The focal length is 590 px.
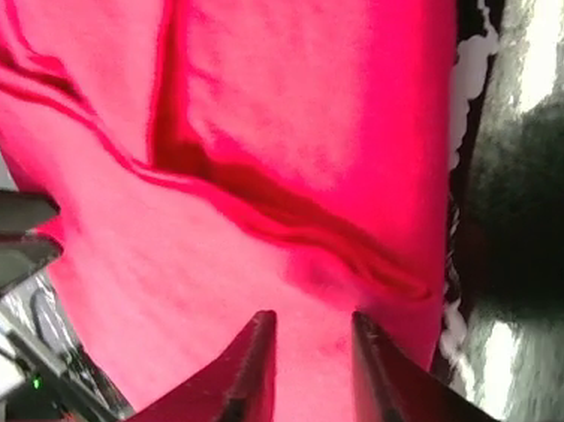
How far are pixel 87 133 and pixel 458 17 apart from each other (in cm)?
13.4

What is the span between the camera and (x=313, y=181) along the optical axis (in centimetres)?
13.4

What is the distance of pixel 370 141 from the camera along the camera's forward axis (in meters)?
0.116

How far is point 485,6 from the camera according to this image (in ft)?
0.301

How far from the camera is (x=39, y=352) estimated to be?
0.631 meters

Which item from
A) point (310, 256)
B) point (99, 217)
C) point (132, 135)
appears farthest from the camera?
point (99, 217)

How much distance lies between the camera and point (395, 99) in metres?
0.106

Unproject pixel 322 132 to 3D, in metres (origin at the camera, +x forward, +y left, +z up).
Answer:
(0.124, -0.009, 0.016)

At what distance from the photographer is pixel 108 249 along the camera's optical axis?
0.246 metres

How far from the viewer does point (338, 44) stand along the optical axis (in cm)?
10.9

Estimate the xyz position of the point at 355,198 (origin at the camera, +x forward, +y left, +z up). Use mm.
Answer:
(127, -16, 3)

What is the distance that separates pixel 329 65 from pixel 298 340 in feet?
0.289

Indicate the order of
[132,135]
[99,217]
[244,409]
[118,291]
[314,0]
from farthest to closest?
[118,291] → [99,217] → [132,135] → [314,0] → [244,409]

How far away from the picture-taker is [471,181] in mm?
110

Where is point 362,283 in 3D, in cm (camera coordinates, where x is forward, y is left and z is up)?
(13.4, -1.9, -1.7)

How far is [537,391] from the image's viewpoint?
12.2 cm

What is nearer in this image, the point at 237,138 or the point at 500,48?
the point at 500,48

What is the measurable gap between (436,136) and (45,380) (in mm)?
619

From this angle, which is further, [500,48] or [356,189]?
[356,189]

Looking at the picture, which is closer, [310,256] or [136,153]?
[310,256]

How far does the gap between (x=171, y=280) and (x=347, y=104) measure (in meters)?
0.124

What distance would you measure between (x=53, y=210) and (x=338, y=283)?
18.7 cm

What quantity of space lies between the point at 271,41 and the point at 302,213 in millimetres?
41
